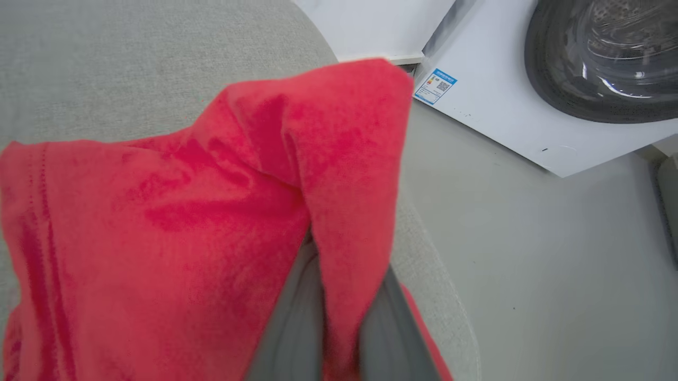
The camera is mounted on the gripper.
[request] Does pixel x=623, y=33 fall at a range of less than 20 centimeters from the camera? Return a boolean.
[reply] False
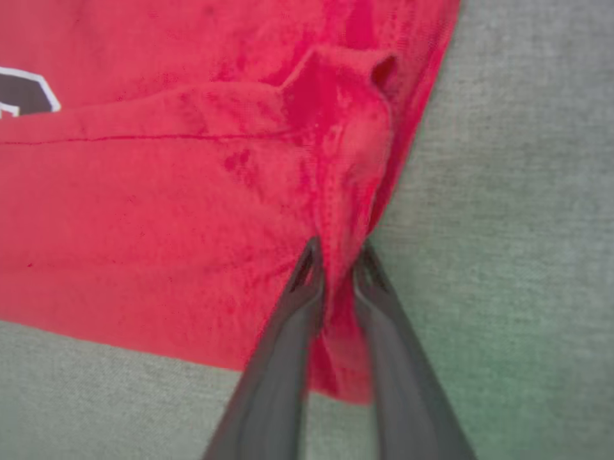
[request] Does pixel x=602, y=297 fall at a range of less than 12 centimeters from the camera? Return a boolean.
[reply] True
